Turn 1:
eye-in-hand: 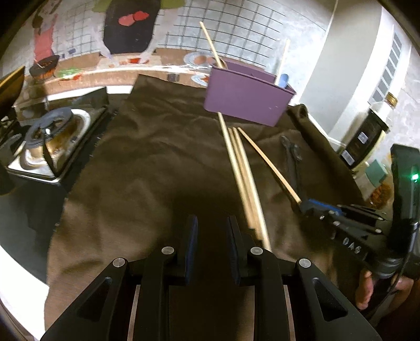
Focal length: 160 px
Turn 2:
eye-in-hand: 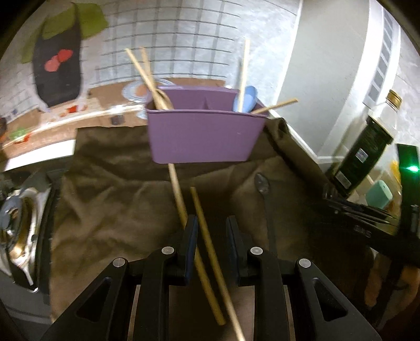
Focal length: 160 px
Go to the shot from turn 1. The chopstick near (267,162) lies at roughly 9.9 inches from the camera.
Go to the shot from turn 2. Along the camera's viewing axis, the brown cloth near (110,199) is 7.7 inches out.
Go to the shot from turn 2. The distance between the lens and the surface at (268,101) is 14.7 inches.
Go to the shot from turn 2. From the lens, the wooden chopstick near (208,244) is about 7.2 inches away.
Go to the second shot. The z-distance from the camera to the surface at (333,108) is 8.3 inches.
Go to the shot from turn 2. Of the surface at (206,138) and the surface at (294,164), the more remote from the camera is the surface at (294,164).
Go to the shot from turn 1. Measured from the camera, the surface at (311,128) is 12.9 inches away.
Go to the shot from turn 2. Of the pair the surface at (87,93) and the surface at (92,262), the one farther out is the surface at (87,93).
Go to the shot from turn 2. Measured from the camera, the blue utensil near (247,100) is 10.0 inches away.
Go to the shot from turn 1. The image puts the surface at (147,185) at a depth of 7.1 inches.
